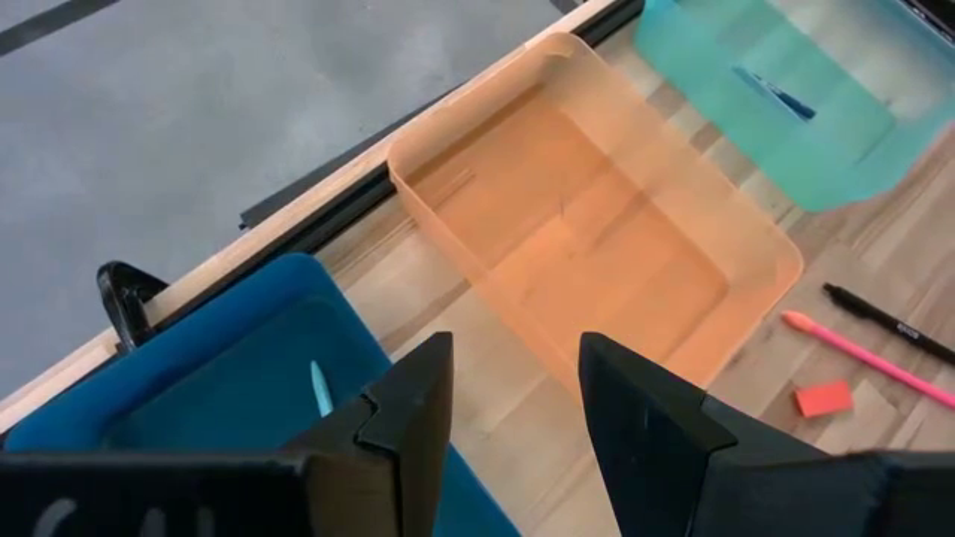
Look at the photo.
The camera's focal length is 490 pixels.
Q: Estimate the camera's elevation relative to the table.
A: About 35.8 cm.
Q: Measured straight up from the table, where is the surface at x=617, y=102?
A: About 4.1 cm.
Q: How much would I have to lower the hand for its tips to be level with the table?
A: About 25.0 cm.
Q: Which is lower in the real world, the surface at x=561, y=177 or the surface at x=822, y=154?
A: The surface at x=561, y=177.
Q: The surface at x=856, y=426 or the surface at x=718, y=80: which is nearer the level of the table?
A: The surface at x=856, y=426.
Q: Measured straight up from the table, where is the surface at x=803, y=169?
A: About 3.0 cm.
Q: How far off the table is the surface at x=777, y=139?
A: About 3.5 cm.
